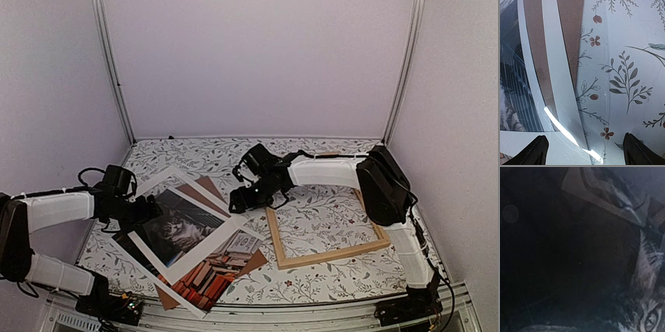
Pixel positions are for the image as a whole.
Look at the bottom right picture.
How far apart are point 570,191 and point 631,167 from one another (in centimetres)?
4.2

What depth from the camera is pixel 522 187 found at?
12.0 centimetres

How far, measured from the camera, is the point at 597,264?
13.8 centimetres

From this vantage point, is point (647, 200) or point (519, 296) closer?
point (519, 296)

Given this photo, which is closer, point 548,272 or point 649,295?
point 548,272

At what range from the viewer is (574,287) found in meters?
0.13

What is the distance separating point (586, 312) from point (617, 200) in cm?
6.3

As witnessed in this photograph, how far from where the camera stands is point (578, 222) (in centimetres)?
13.3

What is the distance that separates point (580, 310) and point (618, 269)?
3.0 centimetres

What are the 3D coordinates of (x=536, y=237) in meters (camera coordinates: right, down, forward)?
(-0.022, -0.006, 0.124)

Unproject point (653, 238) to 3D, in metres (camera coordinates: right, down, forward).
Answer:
(0.042, -0.006, 0.153)

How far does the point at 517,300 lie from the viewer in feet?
0.40

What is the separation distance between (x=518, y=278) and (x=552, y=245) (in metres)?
0.02

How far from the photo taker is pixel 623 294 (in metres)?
0.15

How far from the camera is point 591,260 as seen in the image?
5.38 inches

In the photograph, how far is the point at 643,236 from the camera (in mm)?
150
